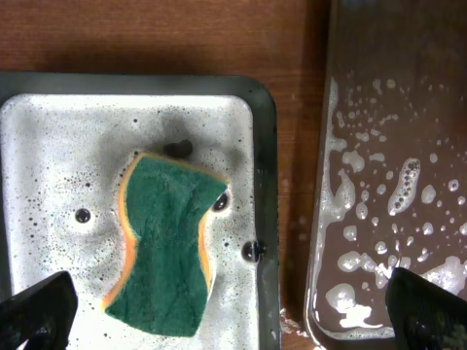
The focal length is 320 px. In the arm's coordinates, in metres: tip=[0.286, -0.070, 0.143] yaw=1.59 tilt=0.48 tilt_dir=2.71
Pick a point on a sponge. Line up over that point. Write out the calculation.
Sponge: pixel (156, 299)
Where the gripper would land: (192, 220)
Gap right in the picture ≈ -0.024 m
Gap up in the picture ≈ -0.052 m
Picture right, in the arm's axes = (cos(yaw), sin(yaw)) = (cos(1.59), sin(1.59)) = (-0.019, 1.000)
Picture up, in the arm's axes = (-sin(yaw), cos(yaw)) = (-1.000, -0.019)
Move = gap right * picture right + gap up * picture up = -0.024 * (-0.019, 1.000) + (-0.052) * (-1.000, -0.019) = (0.052, -0.023) m
Goal = tip + move = (0.286, -0.070) + (0.052, -0.023) = (0.338, -0.093) m
Length of the move = sqrt(0.052^2 + (-0.023)^2) = 0.057 m
Lined up before the move (within 0.02 m)? 0.057 >= 0.02, so no
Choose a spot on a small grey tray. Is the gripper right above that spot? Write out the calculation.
Small grey tray: pixel (55, 129)
Where the gripper would land: (192, 220)
Gap right in the picture ≈ -0.092 m
Gap up in the picture ≈ 0.061 m
Picture right, in the arm's axes = (cos(yaw), sin(yaw)) = (cos(1.59), sin(1.59)) = (-0.019, 1.000)
Picture up, in the arm's axes = (-sin(yaw), cos(yaw)) = (-1.000, -0.019)
Move = gap right * picture right + gap up * picture up = -0.092 * (-0.019, 1.000) + 0.061 * (-1.000, -0.019) = (-0.059, -0.093) m
Goal = tip + move = (0.286, -0.070) + (-0.059, -0.093) = (0.227, -0.163) m
Length of the move = sqrt((-0.059)^2 + (-0.093)^2) = 0.110 m
Lined up (within 0.02 m)? 0.110 >= 0.02, so no
